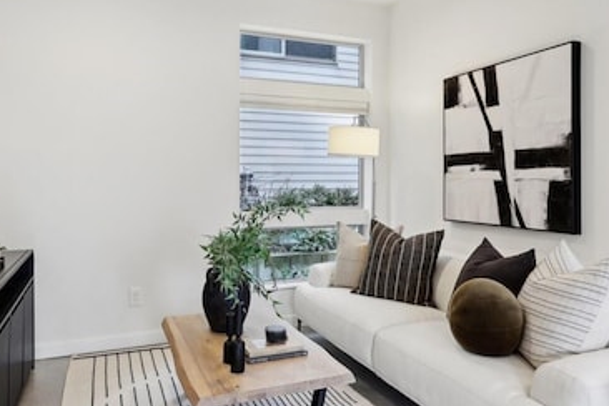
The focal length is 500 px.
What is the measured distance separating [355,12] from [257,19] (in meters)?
0.91

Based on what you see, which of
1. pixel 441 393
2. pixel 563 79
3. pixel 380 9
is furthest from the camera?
pixel 380 9

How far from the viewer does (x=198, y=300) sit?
3831 mm

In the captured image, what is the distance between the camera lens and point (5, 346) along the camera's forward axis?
7.65ft

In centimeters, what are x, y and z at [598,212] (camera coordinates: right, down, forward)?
(152, 4, 265)

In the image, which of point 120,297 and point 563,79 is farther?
point 120,297

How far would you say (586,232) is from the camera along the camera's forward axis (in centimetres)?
272

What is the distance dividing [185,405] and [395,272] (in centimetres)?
149

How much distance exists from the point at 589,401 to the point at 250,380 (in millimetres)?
1218

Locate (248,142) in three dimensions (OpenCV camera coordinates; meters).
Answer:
(-0.46, -0.50, 4.09)

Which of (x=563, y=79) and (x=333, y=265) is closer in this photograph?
(x=563, y=79)

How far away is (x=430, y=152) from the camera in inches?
154

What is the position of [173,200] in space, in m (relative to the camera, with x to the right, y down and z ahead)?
(-0.98, -0.02, 3.73)

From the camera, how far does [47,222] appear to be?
3395 mm

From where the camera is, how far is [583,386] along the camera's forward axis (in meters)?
1.77

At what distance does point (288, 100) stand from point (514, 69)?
1767mm

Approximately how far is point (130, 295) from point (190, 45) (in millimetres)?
1898

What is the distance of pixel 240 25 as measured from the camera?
3881mm

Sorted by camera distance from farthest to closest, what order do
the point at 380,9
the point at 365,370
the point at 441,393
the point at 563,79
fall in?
the point at 380,9 > the point at 365,370 > the point at 563,79 > the point at 441,393

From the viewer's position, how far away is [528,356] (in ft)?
7.34

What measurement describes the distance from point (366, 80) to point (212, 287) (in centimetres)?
258

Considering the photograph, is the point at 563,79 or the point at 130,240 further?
the point at 130,240

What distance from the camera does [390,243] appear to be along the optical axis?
11.3 feet
